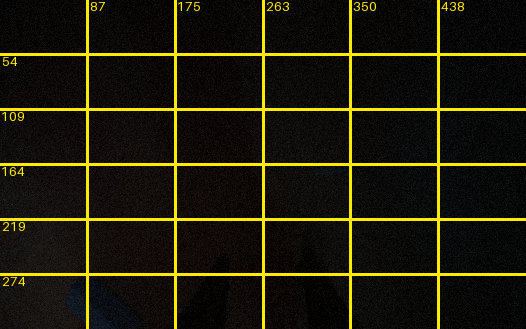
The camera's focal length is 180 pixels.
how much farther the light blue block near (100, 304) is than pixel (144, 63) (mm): 49
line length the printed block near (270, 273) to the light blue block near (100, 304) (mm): 155
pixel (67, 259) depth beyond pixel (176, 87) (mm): 68
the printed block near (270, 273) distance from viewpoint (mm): 82
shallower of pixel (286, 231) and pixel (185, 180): pixel (286, 231)
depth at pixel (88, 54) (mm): 101
